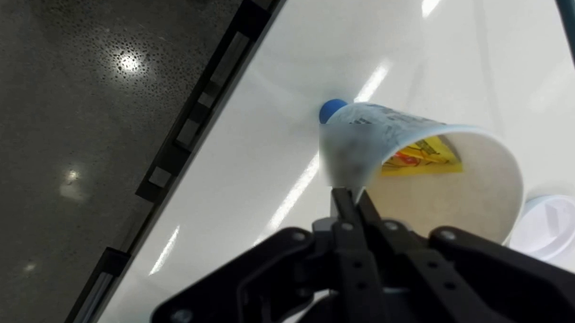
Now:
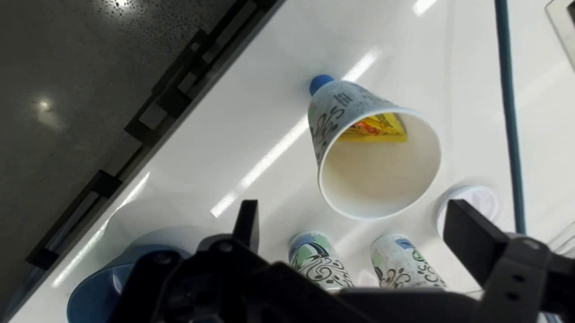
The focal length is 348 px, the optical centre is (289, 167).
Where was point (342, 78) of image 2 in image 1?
[355, 99]
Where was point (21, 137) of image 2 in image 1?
[46, 214]
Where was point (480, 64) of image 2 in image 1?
[524, 50]
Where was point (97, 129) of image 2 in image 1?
[118, 194]
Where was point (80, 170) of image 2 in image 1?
[107, 238]
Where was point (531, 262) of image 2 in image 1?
on the gripper
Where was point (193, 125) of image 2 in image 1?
[191, 186]
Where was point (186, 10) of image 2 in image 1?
[187, 60]
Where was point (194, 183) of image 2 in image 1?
[206, 251]
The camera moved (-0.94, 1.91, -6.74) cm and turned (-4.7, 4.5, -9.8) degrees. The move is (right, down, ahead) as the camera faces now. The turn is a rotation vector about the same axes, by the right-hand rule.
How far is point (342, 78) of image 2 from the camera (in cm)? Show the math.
In image 1: (355, 99)
Lens distortion: small
Corrected for the turn = (355, 99) rotated by (4.7, -4.5, 9.8) degrees = (341, 80)
Parallax in y = 80 - 78 = 2 px, too small to triangulate
Estimated depth ≈ 37.2 cm
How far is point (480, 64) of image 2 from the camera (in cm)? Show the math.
In image 1: (524, 50)
Lens distortion: small
Corrected for the turn = (524, 50) rotated by (4.7, -4.5, 9.8) degrees = (510, 63)
Parallax in x = 510 - 480 = 30 px
Pixels from centre = 510 - 289 = 221 px
Depth = (focal length · move right - pixels from centre · move ahead) / parallax = (348 · (-0.94) - 221 · (-6.74)) / 30 = (-327.12 - (-1489.54)) / 30 = 1162.42 / 30 = 38.7 cm
